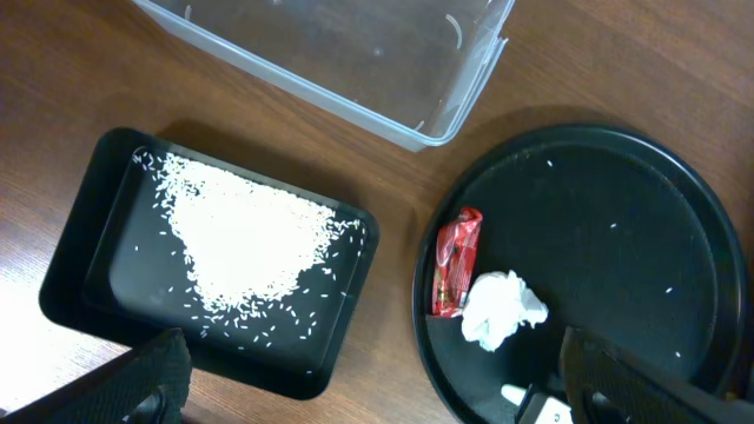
quick one: does the black tray at (106, 298) move right or left to get to the red snack wrapper at (454, 257)?
A) right B) left
-> A) right
In terms of the image's left and right, which way does the white napkin at (503, 305) go to reach the black tray at (106, 298)?
A) right B) left
-> B) left
